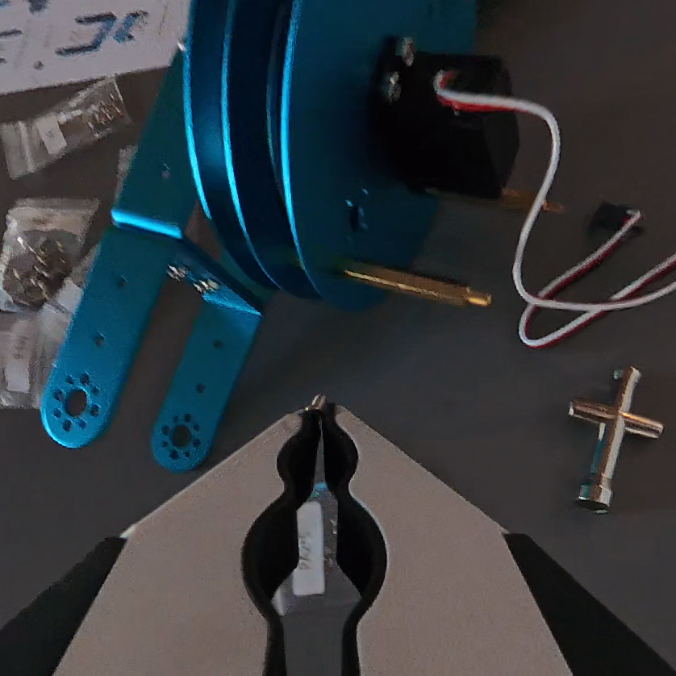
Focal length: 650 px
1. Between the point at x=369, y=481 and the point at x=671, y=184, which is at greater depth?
The point at x=671, y=184
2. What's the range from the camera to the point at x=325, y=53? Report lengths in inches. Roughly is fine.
Around 7 in
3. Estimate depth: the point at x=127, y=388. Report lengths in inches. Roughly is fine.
Around 10 in
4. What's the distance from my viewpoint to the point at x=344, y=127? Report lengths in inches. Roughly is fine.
Around 7 in
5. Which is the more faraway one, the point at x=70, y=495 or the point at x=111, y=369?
The point at x=70, y=495
